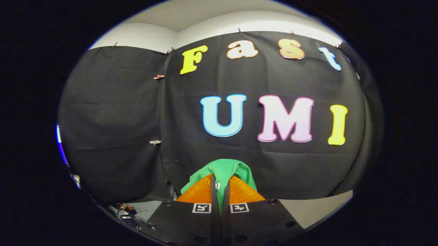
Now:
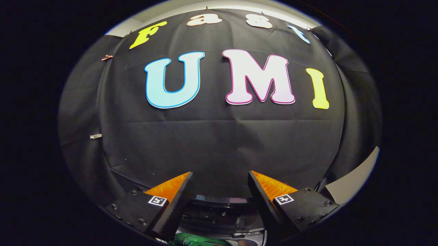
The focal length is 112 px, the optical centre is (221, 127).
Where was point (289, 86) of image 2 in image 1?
[309, 127]
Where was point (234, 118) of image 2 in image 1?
[261, 149]
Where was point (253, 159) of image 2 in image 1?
[269, 177]
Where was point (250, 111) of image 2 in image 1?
[273, 146]
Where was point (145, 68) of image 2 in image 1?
[201, 101]
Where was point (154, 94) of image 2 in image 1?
[209, 125]
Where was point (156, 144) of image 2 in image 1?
[206, 157]
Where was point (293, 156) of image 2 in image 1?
[299, 180]
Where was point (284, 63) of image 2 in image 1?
[310, 104]
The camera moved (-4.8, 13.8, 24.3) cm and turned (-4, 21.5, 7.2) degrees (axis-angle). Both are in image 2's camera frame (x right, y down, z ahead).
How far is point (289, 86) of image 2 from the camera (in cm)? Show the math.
Same point in image 1: (309, 127)
Lens distortion: too large to triangulate
Depth ≈ 44.9 cm
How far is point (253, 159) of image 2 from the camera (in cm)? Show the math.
Same point in image 1: (269, 177)
Lens distortion: too large to triangulate
Depth ≈ 51.0 cm
